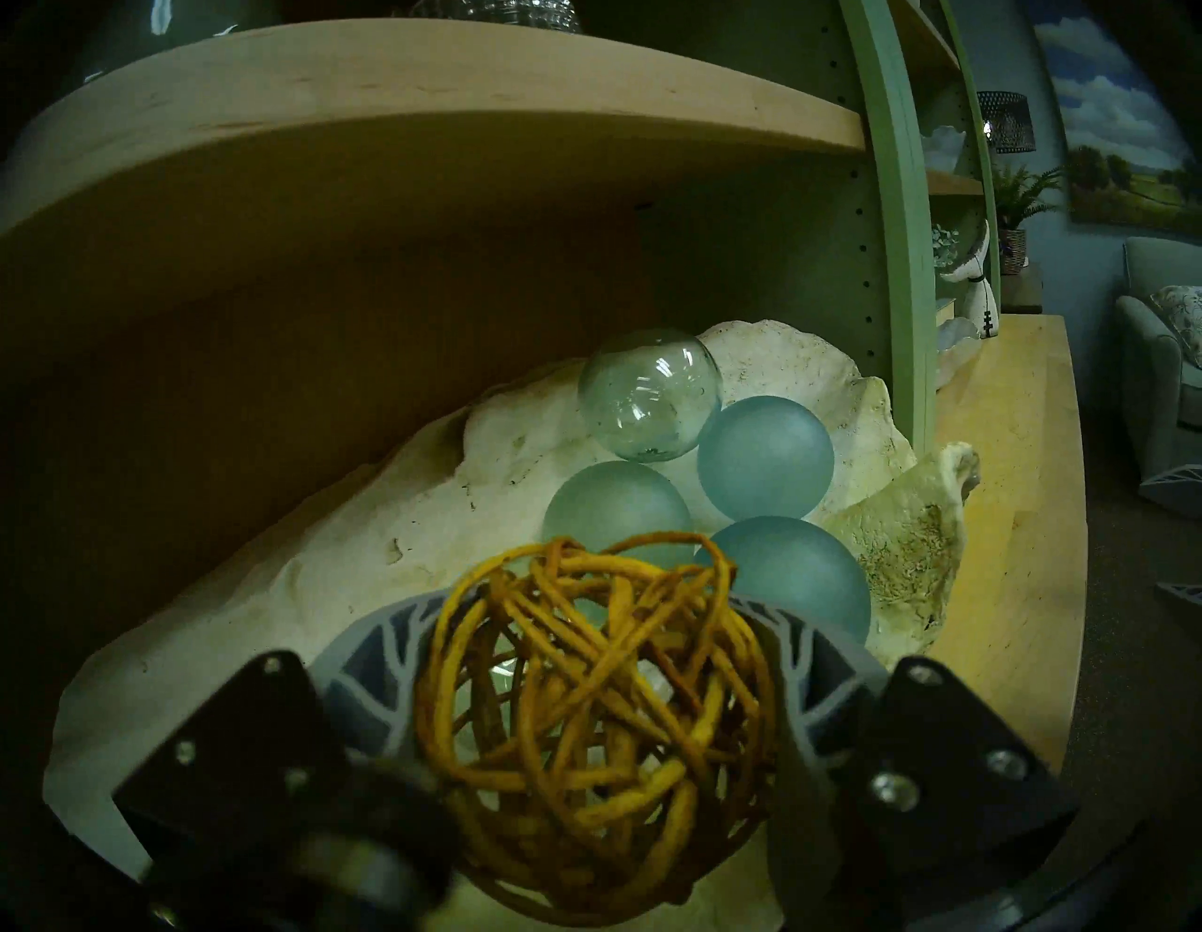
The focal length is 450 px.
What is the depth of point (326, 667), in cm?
7.3
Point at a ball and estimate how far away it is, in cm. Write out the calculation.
Position in the image: (766, 454)
Opposite edges: (697, 460), (833, 454)
Span in pixels = √((833 − 697)² + (460 − 454)²) = 136 px
Real span ≈ 9.2 cm
Distance = focal length × real span / span in pixels = 450 × 9.2 / 136 = 30.4 cm
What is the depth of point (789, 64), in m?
0.32
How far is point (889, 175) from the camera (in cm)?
30.7
